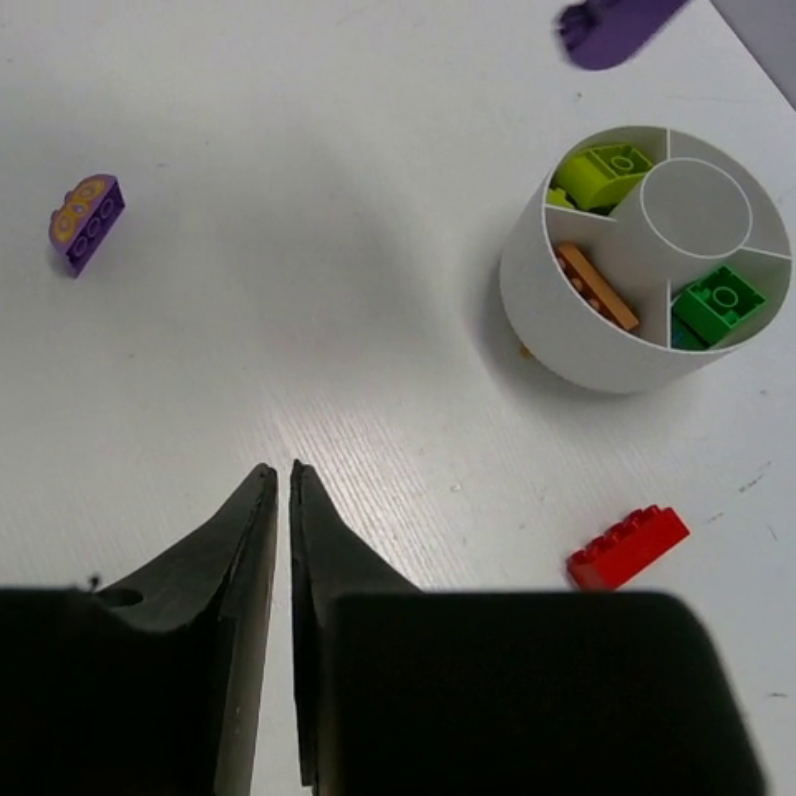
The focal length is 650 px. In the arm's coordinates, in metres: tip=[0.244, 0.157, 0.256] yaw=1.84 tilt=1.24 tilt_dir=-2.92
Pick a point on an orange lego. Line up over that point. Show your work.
Orange lego: pixel (594, 289)
Where the gripper would land: (254, 578)
Error right in the picture ~ 0.188 m
Error up in the picture ~ 0.156 m
Picture right, in the arm's axes = (cos(yaw), sin(yaw)) = (cos(1.84), sin(1.84)) = (-0.266, 0.964)
Picture up, in the arm's axes = (-sin(yaw), cos(yaw)) = (-0.964, -0.266)
Move = error right * picture right + error up * picture up = 0.188 * (-0.266, 0.964) + 0.156 * (-0.964, -0.266) = (-0.200, 0.140) m
Goal = tip + move = (0.244, 0.157) + (-0.200, 0.140) = (0.044, 0.297) m
Length of the move = sqrt((-0.200)**2 + 0.140**2) = 0.244 m
Lined up to begin with (within 0.02 m)? 0.244 >= 0.02, so no
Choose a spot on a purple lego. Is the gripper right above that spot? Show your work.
Purple lego: pixel (92, 206)
Where the gripper would land: (254, 578)
Error right in the picture ~ -0.109 m
Error up in the picture ~ 0.220 m
Picture right, in the arm's axes = (cos(yaw), sin(yaw)) = (cos(1.84), sin(1.84)) = (-0.266, 0.964)
Picture up, in the arm's axes = (-sin(yaw), cos(yaw)) = (-0.964, -0.266)
Move = error right * picture right + error up * picture up = -0.109 * (-0.266, 0.964) + 0.220 * (-0.964, -0.266) = (-0.183, -0.164) m
Goal = tip + move = (0.244, 0.157) + (-0.183, -0.164) = (0.061, -0.007) m
Length of the move = sqrt((-0.183)**2 + (-0.164)**2) = 0.246 m
Lined up (within 0.02 m)? 0.246 >= 0.02, so no
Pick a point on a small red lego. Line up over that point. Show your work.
Small red lego: pixel (616, 556)
Where the gripper would land: (254, 578)
Error right in the picture ~ 0.205 m
Error up in the picture ~ 0.011 m
Picture right, in the arm's axes = (cos(yaw), sin(yaw)) = (cos(1.84), sin(1.84)) = (-0.266, 0.964)
Picture up, in the arm's axes = (-sin(yaw), cos(yaw)) = (-0.964, -0.266)
Move = error right * picture right + error up * picture up = 0.205 * (-0.266, 0.964) + 0.011 * (-0.964, -0.266) = (-0.065, 0.195) m
Goal = tip + move = (0.244, 0.157) + (-0.065, 0.195) = (0.179, 0.352) m
Length of the move = sqrt((-0.065)**2 + 0.195**2) = 0.206 m
Lined up to begin with (within 0.02 m)? 0.206 >= 0.02, so no
